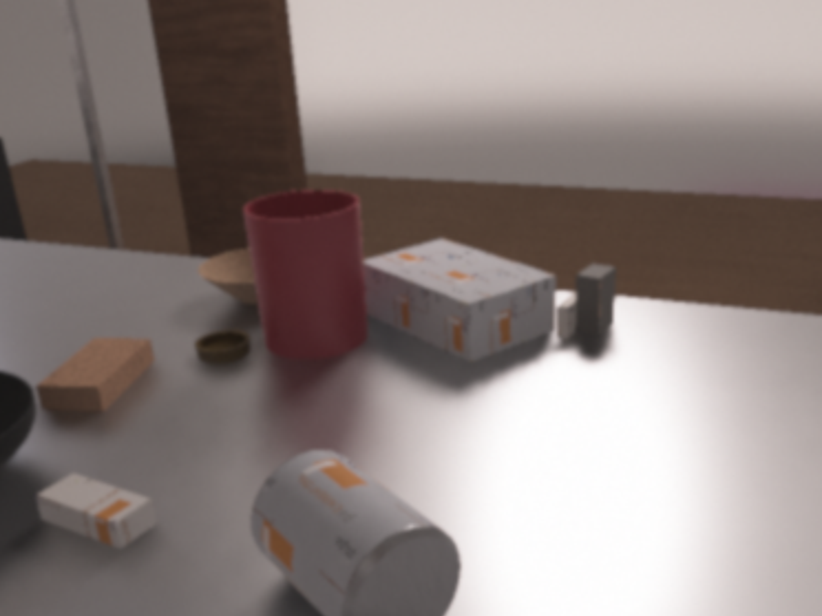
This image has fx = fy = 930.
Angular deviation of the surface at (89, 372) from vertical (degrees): 90
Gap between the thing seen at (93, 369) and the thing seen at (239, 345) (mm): 38
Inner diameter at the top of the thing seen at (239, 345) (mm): 43
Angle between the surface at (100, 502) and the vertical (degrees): 90
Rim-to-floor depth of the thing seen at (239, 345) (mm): 9
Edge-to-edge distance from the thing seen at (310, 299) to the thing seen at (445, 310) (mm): 19
